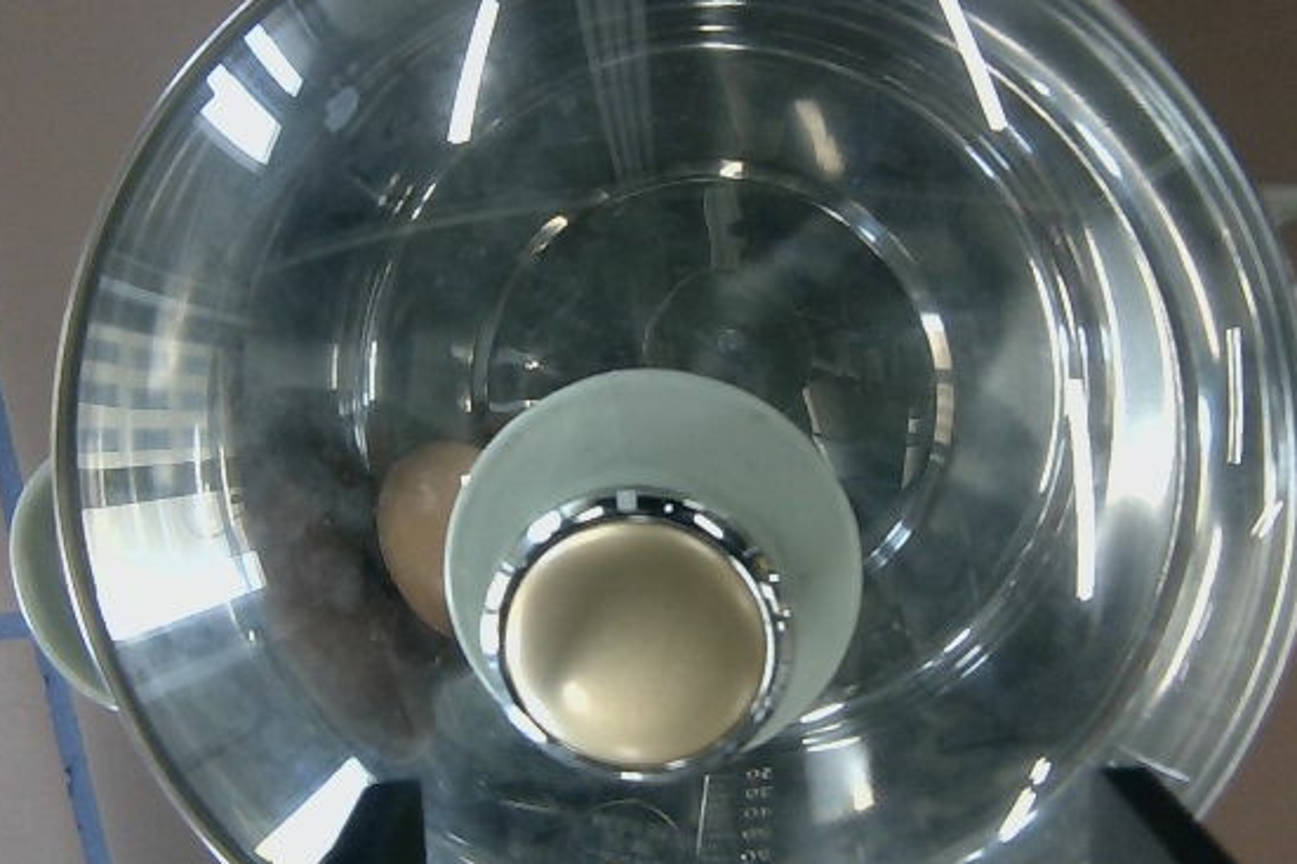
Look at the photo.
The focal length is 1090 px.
For the beige-topped knob @ x=639, y=653, the width is 3.6 cm.
In the comparison between the egg @ x=422, y=483 and the beige-topped knob @ x=639, y=653, the closer to the camera is the beige-topped knob.
